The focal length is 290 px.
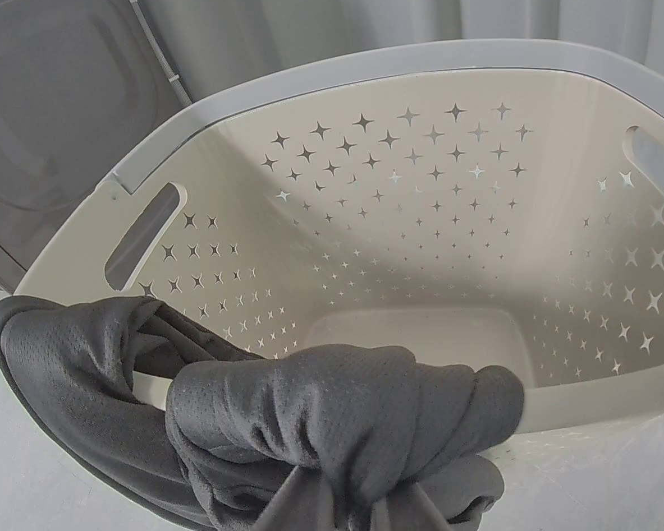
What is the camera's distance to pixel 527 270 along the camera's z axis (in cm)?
30.6

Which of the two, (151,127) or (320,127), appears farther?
(151,127)

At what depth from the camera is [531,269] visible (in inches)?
11.84

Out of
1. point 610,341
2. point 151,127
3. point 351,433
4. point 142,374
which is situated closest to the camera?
point 351,433

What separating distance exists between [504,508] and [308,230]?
40.4cm

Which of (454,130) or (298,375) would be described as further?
(454,130)

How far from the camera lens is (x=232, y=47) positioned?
0.474 m

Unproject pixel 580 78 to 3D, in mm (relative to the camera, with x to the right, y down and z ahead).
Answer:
(189, -151, 159)

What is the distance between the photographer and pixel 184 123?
0.240 metres

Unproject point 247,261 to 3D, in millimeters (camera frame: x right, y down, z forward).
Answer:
(-95, -6, 325)

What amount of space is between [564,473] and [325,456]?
0.374 m

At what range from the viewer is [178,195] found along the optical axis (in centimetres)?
24.3

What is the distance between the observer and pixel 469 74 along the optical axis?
0.650 ft

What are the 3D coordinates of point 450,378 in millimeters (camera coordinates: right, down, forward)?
(31, 29, 69)

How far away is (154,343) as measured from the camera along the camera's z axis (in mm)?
95

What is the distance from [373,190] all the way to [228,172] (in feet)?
0.488

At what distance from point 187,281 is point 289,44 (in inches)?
18.24

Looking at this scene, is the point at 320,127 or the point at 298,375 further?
the point at 320,127

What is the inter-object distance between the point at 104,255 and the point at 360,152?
230mm

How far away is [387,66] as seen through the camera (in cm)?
21.1

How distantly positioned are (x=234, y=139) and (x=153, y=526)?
0.549 m

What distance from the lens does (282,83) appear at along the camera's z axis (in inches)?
9.23

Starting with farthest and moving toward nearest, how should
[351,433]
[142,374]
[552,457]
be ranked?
1. [552,457]
2. [142,374]
3. [351,433]
